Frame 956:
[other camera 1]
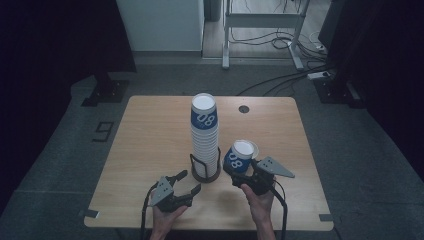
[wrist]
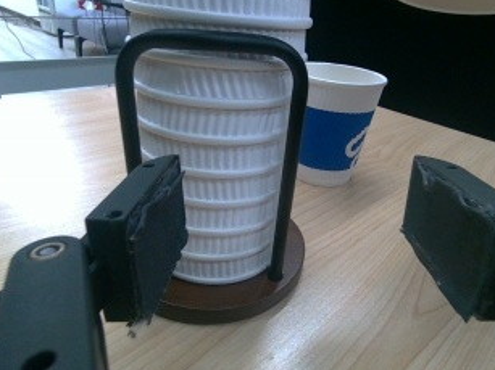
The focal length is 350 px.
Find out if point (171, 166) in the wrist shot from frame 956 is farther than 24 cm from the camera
No.
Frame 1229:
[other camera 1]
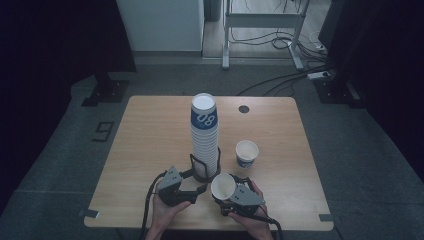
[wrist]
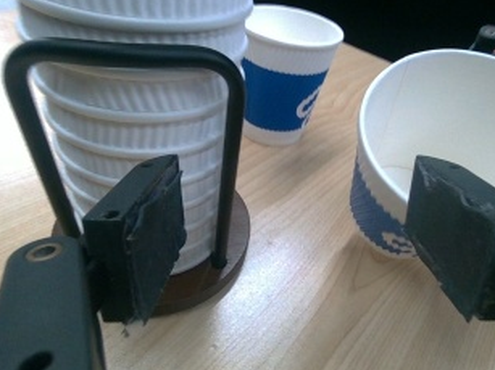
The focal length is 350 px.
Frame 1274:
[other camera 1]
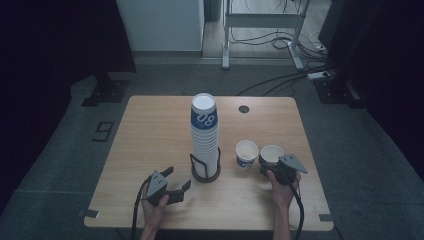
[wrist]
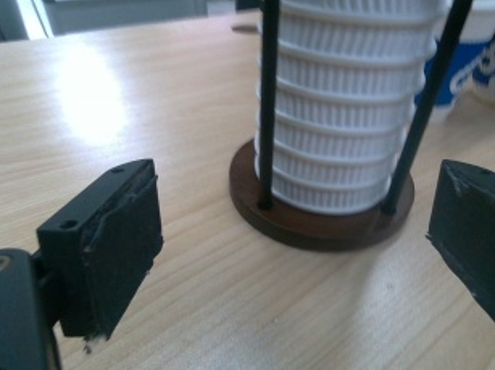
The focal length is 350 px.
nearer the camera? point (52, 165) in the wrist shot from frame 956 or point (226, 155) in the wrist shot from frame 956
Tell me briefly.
The nearer one is point (226, 155) in the wrist shot from frame 956.
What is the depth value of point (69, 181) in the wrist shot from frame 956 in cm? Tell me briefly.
28 cm, roughly.
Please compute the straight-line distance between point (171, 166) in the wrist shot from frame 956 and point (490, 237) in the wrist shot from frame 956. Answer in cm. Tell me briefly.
Roughly 8 cm in a straight line.
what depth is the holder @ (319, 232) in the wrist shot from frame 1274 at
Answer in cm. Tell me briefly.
About 17 cm.
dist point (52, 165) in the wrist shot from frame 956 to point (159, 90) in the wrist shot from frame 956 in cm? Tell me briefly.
Best guess: 21 cm.
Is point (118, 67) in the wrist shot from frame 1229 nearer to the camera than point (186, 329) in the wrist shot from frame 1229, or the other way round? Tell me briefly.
Going with point (118, 67) in the wrist shot from frame 1229.
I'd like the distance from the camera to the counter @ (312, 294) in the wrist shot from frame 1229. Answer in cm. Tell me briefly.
About 19 cm from the camera.
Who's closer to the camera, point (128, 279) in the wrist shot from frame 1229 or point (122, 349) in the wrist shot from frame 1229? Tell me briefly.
Point (128, 279) in the wrist shot from frame 1229 is nearer.
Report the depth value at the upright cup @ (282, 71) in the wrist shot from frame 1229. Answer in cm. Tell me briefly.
24 cm, roughly.
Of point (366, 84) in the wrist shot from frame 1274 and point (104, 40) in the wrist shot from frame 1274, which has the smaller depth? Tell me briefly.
Closer: point (366, 84) in the wrist shot from frame 1274
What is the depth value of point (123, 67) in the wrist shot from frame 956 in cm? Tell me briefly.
Close to 13 cm.
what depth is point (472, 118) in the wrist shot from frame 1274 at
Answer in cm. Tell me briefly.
It's 28 cm away.
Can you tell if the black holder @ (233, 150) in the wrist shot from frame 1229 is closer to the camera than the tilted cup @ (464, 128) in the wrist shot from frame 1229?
Yes.
